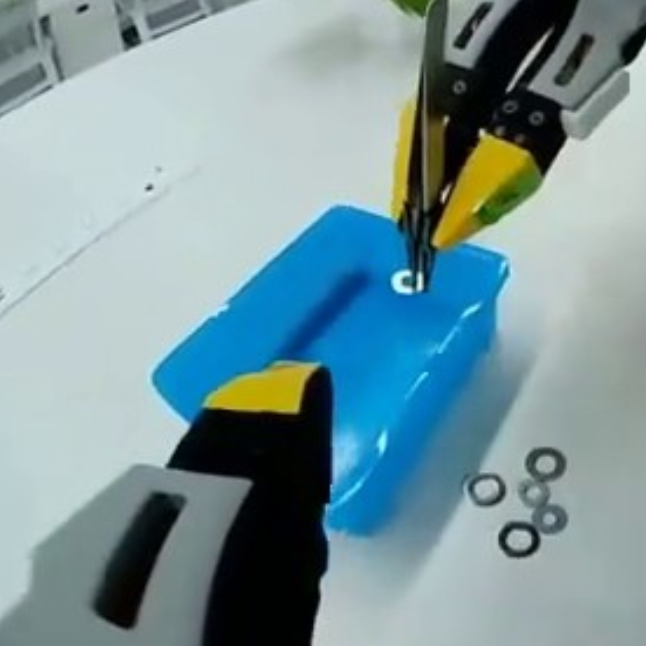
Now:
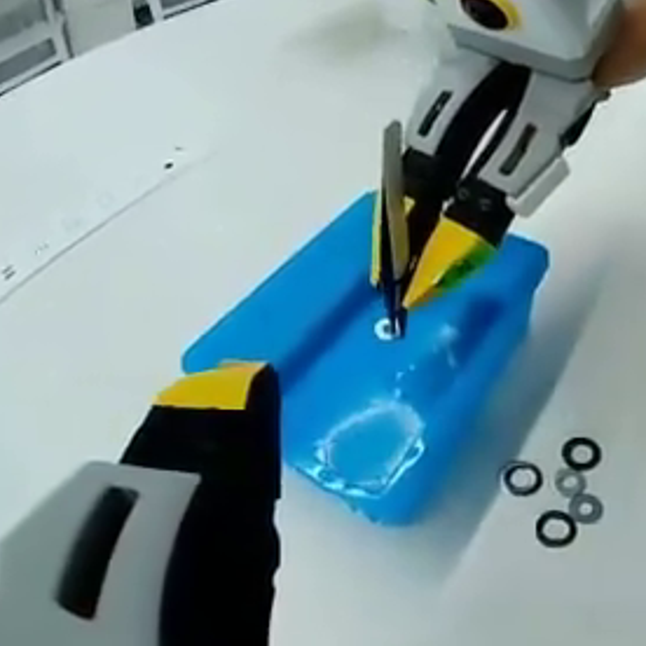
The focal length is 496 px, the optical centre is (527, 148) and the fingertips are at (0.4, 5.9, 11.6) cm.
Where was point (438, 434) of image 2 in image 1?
[402, 442]
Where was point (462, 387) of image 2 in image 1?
[427, 393]
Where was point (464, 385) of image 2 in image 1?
[429, 391]
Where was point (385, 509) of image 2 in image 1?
[346, 518]
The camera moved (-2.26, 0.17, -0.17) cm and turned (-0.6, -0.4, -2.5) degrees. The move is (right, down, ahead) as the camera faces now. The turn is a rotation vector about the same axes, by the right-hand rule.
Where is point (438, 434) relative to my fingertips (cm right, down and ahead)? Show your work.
In image 1: (402, 442)
Lens distortion: too large to triangulate
Estimated depth ~ 17.5 cm
Right of the camera ~ -3.6 cm
Down from the camera ~ 11.6 cm
From the fingertips = (right, down, depth) - fingertips = (-3.6, 11.6, 17.5) - (0.4, 5.9, 11.6) = (-4.0, 5.7, 5.9) cm
Is that point where the fingertips would close? no
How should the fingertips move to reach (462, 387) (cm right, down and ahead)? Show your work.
In image 1: (427, 393)
Lens distortion: too large to triangulate
Estimated depth ~ 19.3 cm
Right of the camera ~ -2.8 cm
Down from the camera ~ 10.2 cm
From the fingertips = (right, down, depth) - fingertips = (-2.8, 10.2, 19.3) - (0.4, 5.9, 11.6) = (-3.2, 4.3, 7.7) cm
Is that point where the fingertips would close? no
